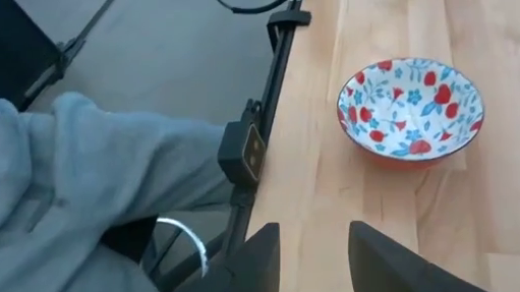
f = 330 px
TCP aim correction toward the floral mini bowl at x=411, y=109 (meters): 0.117 to the right, 0.005 up
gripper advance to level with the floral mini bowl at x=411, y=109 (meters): 0.240
